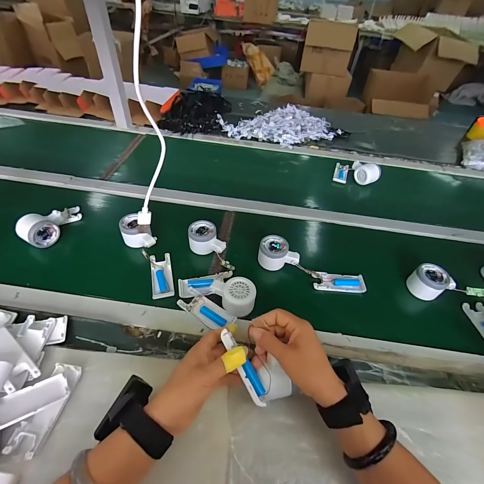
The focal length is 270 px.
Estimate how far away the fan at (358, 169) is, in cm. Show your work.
Edge pixels: (334, 171), (380, 175)
Real size ≈ 14.4 cm
Size in the image = √((380 - 334)² + (175 - 171)²) = 46 px
Depth = focal length × real size / size in the image = 270 × 14.4 / 46 = 84.5 cm
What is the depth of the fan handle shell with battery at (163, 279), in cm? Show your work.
Edge pixels: (154, 255), (158, 299)
Real size ≈ 8.6 cm
Size in the image = √((158 - 154)² + (299 - 255)²) = 44 px
Depth = focal length × real size / size in the image = 270 × 8.6 / 44 = 52.8 cm
